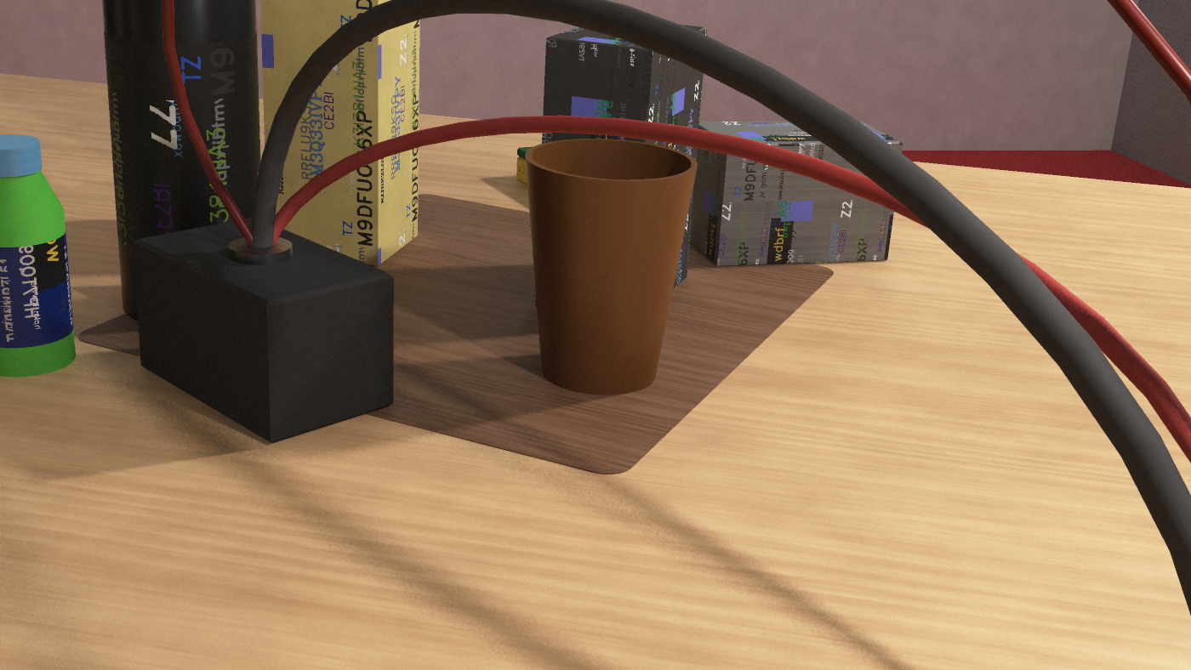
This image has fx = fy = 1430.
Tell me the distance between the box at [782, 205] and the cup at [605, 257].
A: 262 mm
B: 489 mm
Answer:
A
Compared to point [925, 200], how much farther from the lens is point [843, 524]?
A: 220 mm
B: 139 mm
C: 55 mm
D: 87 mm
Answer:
A
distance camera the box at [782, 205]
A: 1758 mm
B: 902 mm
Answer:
B
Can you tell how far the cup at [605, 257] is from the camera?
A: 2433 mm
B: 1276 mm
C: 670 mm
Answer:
C
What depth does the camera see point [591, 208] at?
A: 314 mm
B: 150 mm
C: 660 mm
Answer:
C
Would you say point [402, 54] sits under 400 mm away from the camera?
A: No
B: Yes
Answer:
A
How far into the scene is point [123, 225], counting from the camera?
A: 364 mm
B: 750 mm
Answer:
B
